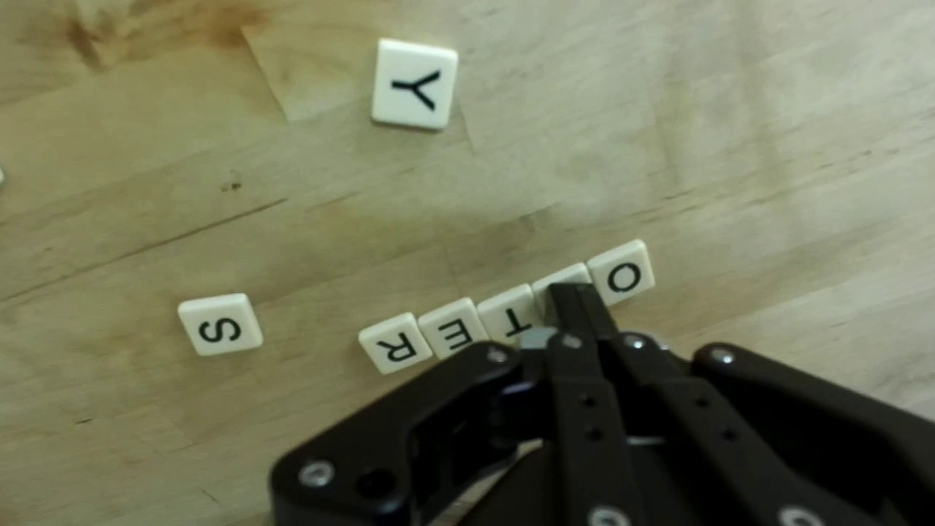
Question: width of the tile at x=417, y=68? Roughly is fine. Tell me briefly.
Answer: The estimated width of the tile at x=417, y=68 is 2 cm.

